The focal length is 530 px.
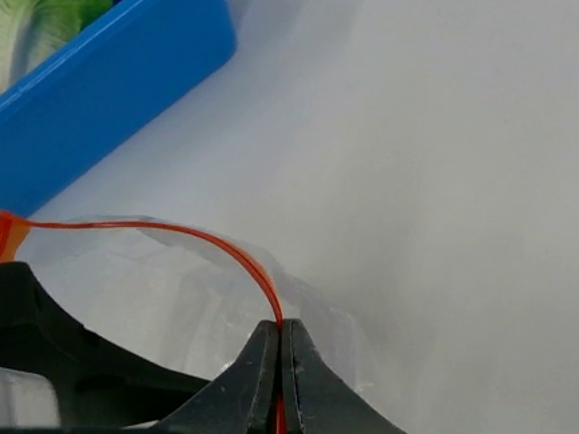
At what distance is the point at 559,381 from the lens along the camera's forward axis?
0.319 m

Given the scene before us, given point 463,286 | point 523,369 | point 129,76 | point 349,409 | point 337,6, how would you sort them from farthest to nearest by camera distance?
1. point 337,6
2. point 129,76
3. point 463,286
4. point 523,369
5. point 349,409

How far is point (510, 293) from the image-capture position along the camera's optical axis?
350mm

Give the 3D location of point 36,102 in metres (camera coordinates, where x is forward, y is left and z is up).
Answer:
(0.402, 0.190, 0.086)

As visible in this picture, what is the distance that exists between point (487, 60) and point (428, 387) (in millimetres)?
265

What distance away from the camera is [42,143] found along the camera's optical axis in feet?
1.434

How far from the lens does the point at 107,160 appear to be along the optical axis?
504 mm

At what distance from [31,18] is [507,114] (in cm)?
41.9

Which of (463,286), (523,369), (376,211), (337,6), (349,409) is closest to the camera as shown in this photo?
(349,409)

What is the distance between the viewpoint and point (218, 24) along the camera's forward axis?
0.460 m

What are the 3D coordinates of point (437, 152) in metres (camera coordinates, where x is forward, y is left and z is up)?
(0.409, -0.115, 0.049)

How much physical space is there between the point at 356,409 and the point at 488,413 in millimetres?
282

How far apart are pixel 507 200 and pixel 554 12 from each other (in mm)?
173

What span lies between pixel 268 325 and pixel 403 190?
287 mm

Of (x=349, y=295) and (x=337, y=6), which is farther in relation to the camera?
(x=337, y=6)

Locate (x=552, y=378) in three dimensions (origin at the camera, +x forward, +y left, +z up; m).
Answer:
(0.321, -0.167, -0.102)

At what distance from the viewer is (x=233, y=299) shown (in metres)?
0.382

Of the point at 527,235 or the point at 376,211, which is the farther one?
the point at 376,211

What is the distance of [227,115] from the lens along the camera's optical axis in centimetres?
48.4

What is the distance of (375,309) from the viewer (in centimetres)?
37.2

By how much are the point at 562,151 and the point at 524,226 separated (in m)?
0.065

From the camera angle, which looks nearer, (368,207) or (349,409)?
(349,409)

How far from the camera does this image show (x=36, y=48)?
19.30 inches
